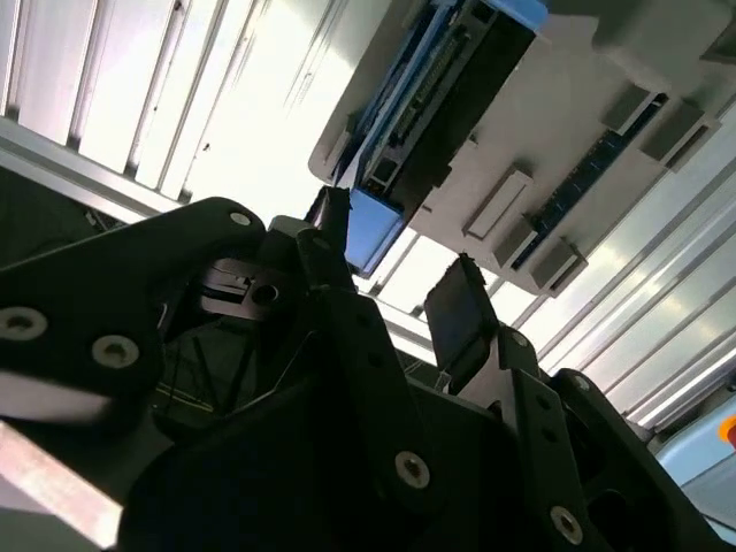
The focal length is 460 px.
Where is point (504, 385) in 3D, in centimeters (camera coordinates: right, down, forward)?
(3.0, 2.4, 9.9)

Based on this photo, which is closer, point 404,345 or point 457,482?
point 457,482

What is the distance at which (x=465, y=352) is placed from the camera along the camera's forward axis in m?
0.12

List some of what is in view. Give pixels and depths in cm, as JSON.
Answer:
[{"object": "fixture plate", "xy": [575, 104], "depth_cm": 28.2}]

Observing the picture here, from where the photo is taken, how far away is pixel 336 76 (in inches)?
11.23

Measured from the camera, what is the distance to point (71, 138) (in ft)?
1.02

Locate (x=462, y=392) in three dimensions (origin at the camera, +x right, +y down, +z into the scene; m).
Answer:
(0.025, 0.031, 0.118)

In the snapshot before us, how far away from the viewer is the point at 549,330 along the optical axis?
38.6 cm

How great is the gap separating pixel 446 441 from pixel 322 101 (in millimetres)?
258

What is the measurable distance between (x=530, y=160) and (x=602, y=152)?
43mm

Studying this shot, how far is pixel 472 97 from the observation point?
0.14 m

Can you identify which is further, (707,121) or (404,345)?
(404,345)

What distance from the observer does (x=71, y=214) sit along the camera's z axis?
1.24m

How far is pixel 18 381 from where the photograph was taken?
0.06 m

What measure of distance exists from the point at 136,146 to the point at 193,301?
262 mm

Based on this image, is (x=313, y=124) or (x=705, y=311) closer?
(x=313, y=124)

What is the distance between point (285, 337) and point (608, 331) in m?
0.36

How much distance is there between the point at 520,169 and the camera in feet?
1.00
